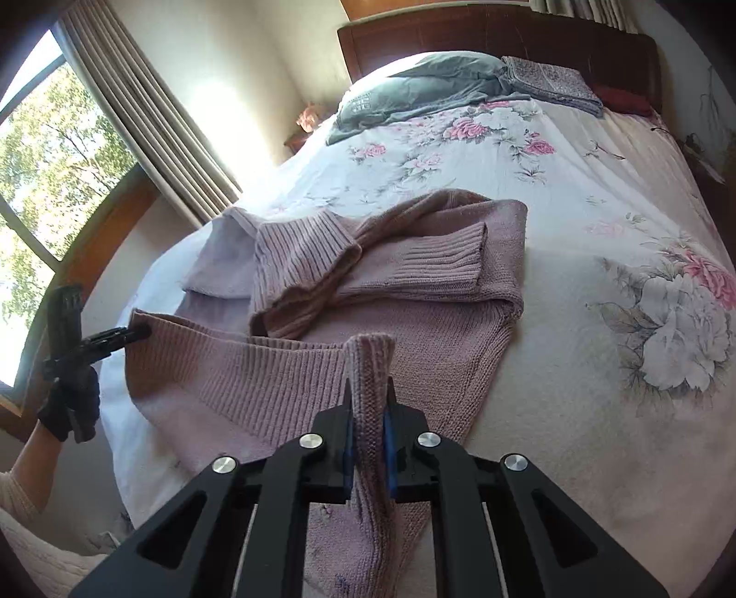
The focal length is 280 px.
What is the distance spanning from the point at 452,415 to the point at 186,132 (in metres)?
1.436

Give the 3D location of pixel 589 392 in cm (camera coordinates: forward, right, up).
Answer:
(13.9, 15.0, -6.1)

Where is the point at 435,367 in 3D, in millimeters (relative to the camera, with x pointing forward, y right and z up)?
(171, 43, -43)

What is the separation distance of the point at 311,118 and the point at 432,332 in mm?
1808

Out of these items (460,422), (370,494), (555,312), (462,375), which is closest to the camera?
(370,494)

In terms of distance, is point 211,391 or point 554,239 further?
point 554,239

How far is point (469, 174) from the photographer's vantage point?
585 mm

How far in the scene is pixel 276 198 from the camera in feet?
2.604

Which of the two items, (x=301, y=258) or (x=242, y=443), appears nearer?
(x=242, y=443)

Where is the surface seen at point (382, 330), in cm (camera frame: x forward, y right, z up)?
(21.1, 1.1, -2.4)

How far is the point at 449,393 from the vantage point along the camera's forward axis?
15.4 cm

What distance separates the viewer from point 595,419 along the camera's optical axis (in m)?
0.127

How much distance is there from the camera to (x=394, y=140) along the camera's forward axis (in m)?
0.844

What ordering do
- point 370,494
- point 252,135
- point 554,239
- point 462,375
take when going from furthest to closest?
point 252,135 > point 554,239 > point 462,375 > point 370,494

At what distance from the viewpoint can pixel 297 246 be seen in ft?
0.912

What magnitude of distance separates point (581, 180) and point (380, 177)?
520 mm

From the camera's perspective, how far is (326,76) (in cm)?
146.6

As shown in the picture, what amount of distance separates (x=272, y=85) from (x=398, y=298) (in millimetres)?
1984

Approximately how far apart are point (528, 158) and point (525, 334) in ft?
1.980

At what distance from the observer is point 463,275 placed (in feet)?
0.631

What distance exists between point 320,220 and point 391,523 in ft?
0.897

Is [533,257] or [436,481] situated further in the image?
[533,257]

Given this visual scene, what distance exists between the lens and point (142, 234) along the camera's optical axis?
0.974 m
